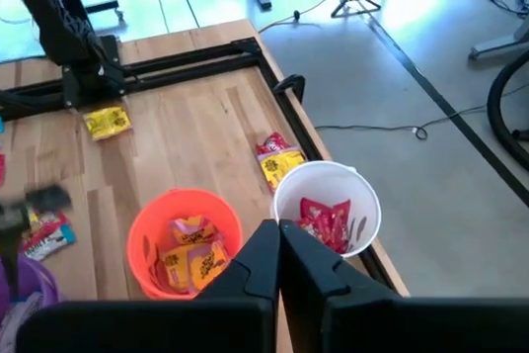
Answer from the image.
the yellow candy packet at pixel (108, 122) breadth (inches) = 3.2
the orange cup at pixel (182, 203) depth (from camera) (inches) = 18.1
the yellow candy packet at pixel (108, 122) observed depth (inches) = 25.3
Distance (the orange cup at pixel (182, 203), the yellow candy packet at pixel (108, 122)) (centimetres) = 30.1
